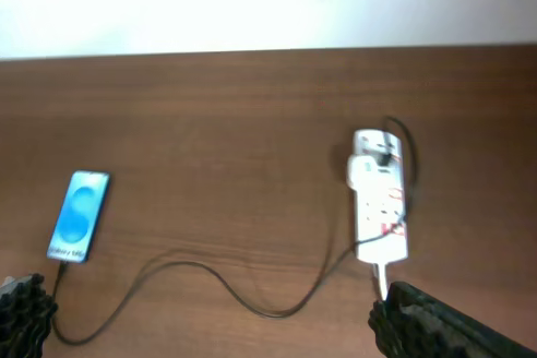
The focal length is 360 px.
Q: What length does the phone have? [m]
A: Probably 0.157 metres.
